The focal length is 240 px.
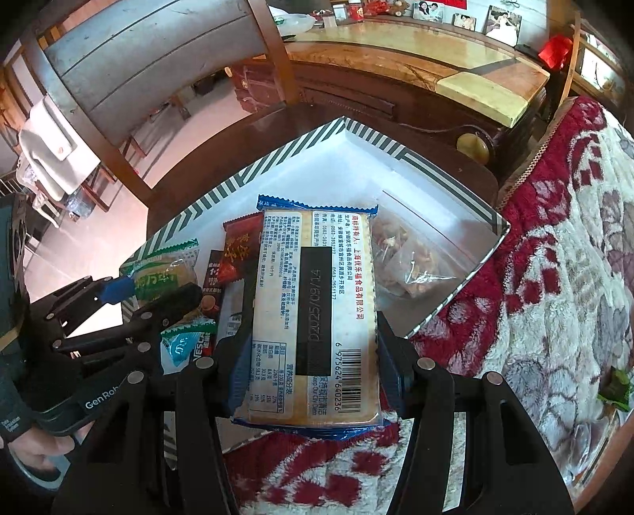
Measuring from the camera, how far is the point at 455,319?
6.95 inches

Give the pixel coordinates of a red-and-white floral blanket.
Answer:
(555, 277)

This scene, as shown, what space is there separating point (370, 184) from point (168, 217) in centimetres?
27.2

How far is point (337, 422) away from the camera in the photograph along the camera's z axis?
8.2 centimetres

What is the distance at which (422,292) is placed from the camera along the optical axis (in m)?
0.148

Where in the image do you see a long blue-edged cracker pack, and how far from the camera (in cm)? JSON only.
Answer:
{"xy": [313, 309], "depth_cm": 10.2}

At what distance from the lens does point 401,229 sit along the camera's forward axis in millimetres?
166

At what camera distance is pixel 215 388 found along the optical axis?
67 mm

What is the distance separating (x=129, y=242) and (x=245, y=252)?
1.197 metres

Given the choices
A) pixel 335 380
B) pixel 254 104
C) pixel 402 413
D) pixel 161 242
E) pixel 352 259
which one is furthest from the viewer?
pixel 254 104

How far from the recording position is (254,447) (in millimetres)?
155

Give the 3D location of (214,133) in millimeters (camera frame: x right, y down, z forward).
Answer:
(-603, -763, 1250)

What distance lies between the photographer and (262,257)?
11.1cm

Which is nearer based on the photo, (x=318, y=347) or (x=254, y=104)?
(x=318, y=347)

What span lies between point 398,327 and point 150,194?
0.403 metres

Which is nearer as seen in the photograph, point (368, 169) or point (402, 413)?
point (402, 413)

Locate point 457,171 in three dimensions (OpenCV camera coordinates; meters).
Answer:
(0.162, -0.099, 0.229)

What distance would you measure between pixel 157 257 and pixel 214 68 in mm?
333

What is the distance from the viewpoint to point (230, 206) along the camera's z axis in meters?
0.259
